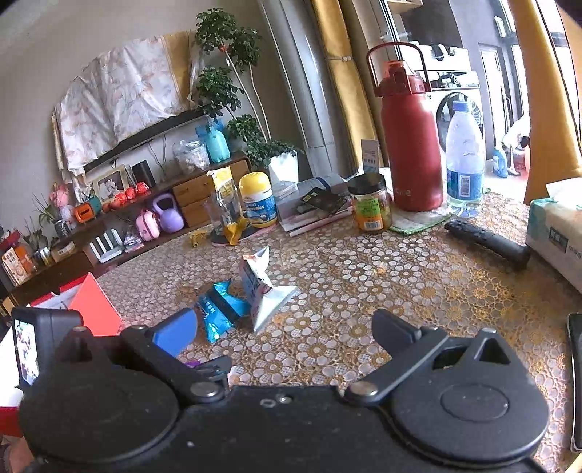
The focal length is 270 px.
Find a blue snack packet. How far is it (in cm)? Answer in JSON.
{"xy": [221, 307], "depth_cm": 31.9}
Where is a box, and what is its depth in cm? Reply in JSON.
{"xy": [83, 294], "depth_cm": 31.4}
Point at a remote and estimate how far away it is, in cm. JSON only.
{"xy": [516, 253], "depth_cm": 24.9}
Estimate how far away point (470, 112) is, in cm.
29.8
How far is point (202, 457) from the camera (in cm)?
3.5
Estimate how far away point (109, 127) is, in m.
1.43
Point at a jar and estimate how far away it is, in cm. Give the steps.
Pixel: (370, 197)
Opposite edges: (364, 173), (379, 231)
Apparent size = sqrt((379 - 364)**2 + (231 - 173)**2) = 60 px
Actual size ~ 9.4 cm
Distance = focal length * actual size / apparent size = 270 * 9.4 / 60 = 42.3 cm
